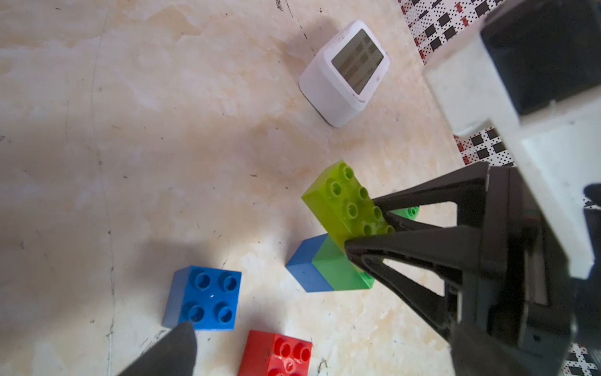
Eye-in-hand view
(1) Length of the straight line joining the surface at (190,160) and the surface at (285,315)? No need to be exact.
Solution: Approximately 14 centimetres.
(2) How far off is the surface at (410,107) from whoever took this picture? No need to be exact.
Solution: Approximately 47 centimetres.
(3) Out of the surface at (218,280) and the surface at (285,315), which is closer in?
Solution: The surface at (218,280).
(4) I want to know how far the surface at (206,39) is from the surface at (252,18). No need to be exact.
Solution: Approximately 7 centimetres.
